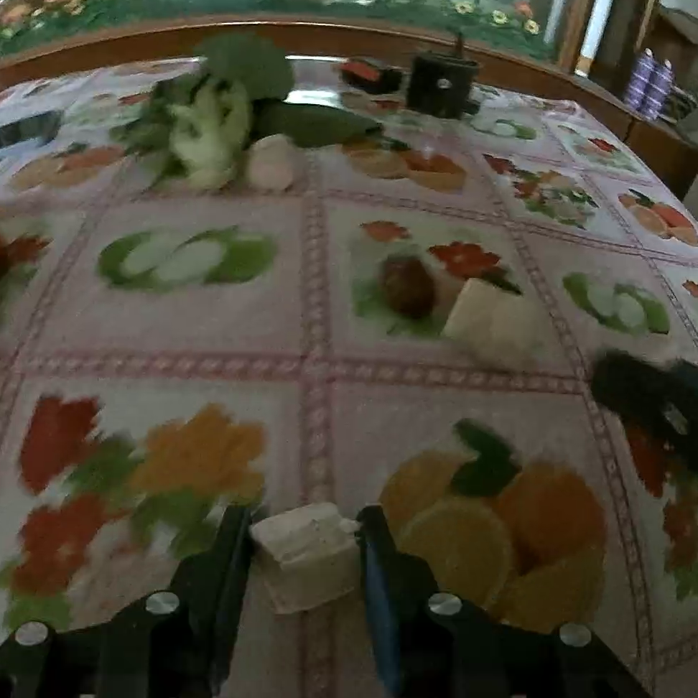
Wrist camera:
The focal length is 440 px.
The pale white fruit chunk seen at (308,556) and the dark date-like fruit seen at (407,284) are eleven centimetres apart.
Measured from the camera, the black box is thirty centimetres away.
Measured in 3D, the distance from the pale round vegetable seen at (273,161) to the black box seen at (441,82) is twenty-three centimetres.
